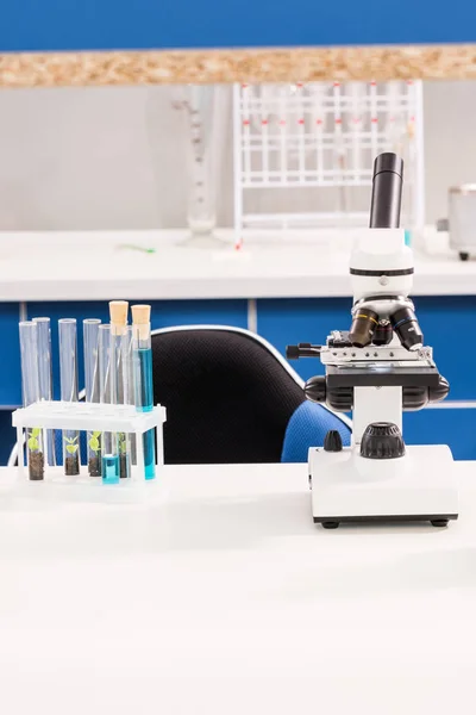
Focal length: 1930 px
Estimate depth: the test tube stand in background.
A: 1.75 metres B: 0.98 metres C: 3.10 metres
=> C: 3.10 metres
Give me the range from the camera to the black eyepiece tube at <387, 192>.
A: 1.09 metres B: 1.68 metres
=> B: 1.68 metres
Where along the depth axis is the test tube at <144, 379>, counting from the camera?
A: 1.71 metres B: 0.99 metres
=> A: 1.71 metres
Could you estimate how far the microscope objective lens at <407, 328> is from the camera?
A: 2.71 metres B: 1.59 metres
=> B: 1.59 metres
